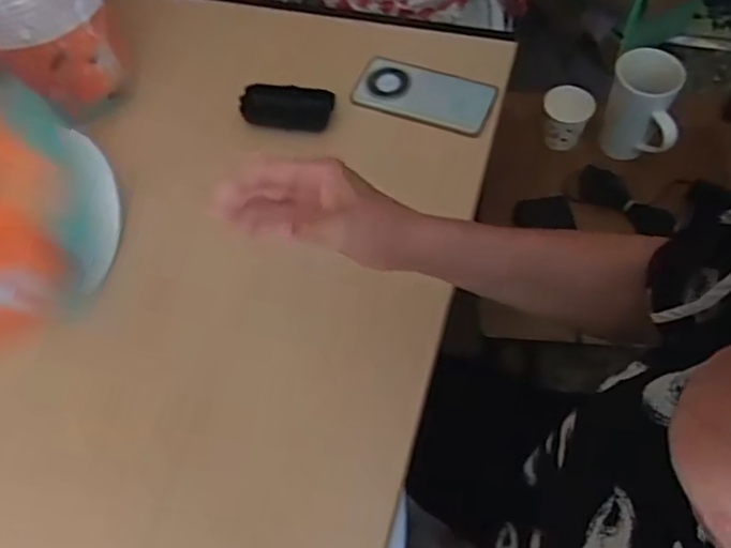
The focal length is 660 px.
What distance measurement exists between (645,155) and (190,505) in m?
0.824

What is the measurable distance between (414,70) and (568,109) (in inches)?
11.00

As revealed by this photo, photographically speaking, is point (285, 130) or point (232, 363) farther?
point (285, 130)

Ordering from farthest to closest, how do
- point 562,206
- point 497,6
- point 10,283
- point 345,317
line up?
point 497,6, point 562,206, point 345,317, point 10,283

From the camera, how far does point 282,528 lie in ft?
1.806

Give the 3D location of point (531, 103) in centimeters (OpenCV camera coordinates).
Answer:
(26.4, -27.3, 105.0)

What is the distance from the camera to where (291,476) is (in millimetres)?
565

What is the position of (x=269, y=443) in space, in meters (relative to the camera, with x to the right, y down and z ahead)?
(-0.083, 0.146, 0.567)

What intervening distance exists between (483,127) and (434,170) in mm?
77

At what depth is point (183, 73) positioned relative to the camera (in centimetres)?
89.5

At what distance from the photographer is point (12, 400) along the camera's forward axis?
498 mm

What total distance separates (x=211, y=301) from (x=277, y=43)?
1.480 feet

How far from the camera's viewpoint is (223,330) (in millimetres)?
563

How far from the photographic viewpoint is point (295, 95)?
806 millimetres

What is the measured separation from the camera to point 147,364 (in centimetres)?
54.3

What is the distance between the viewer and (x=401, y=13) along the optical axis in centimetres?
114.8

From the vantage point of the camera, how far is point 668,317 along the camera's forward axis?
0.450m

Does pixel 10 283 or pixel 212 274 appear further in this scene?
pixel 212 274

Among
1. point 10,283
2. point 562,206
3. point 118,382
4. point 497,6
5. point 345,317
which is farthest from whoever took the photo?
point 497,6

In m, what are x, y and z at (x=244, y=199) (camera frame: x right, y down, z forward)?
(-0.092, -0.057, 0.504)

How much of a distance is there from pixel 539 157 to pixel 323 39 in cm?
39.5

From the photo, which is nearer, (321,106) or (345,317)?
(345,317)

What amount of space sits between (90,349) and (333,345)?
7.90 inches
